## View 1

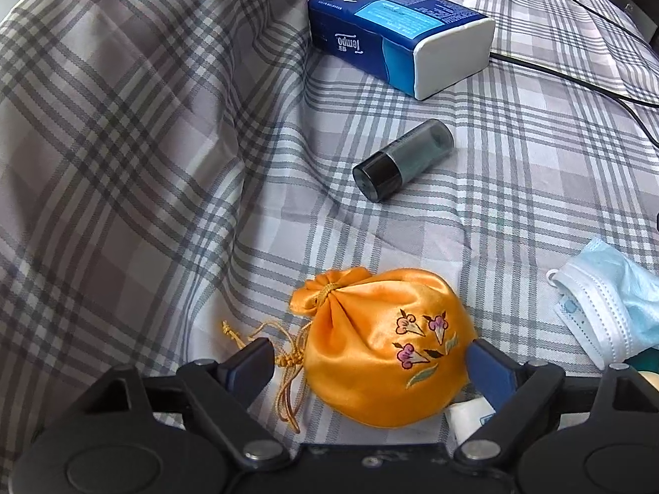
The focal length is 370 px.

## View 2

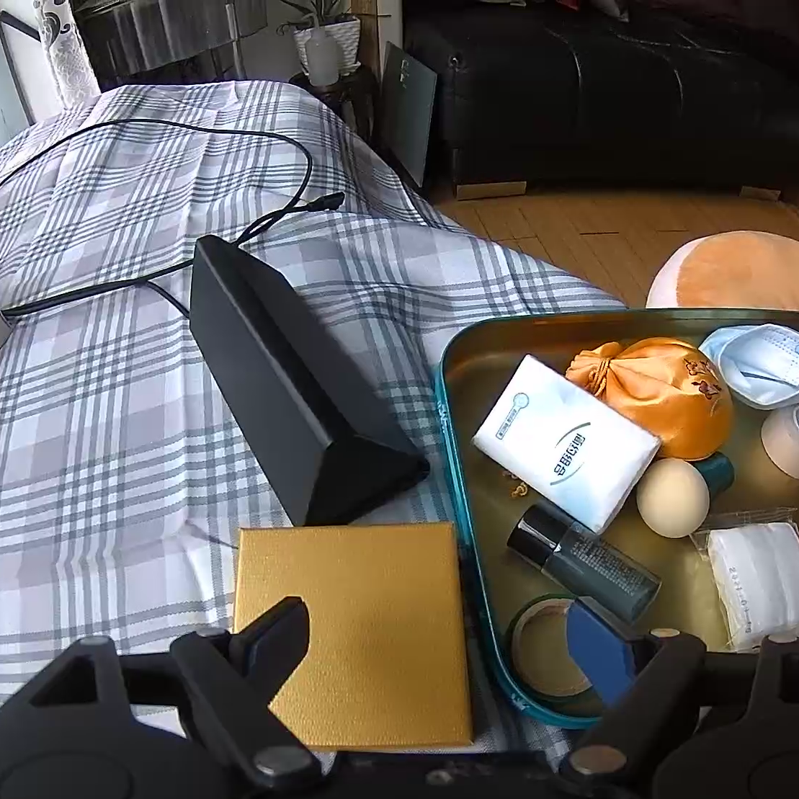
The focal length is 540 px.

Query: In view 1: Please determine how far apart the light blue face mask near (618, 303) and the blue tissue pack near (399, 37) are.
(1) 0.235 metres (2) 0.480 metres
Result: 1
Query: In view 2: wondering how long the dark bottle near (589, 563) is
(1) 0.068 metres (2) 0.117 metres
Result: 1
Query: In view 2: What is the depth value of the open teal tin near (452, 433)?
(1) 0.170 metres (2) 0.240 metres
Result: 2
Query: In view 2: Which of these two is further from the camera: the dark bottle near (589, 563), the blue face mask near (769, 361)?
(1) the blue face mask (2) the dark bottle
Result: 1
